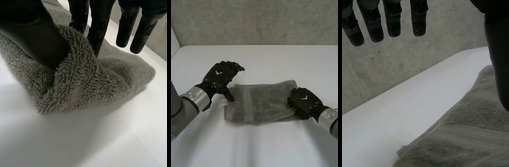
> Let me check the distance from the spot at pixel (359,56) to the spot at pixel (403,36). (in m) Round it. Just the number.
0.23
> Which lies at the greater depth: the spot at pixel (428,52) or the spot at pixel (383,111)?
spot at pixel (428,52)
> Which is nearer to the camera, would you say: the spot at pixel (403,36) or the spot at pixel (359,56)?
spot at pixel (359,56)
> What is the true 3D distance from the spot at pixel (373,84) to the spot at pixel (428,52)? (in m) Round it. Just the number.
0.34
> What's the distance to the spot at pixel (373,84) from the camera position? (in m) Round it. Just the number.
0.67
> depth of the spot at pixel (360,90)
(in m) Round it. Just the number.
0.63
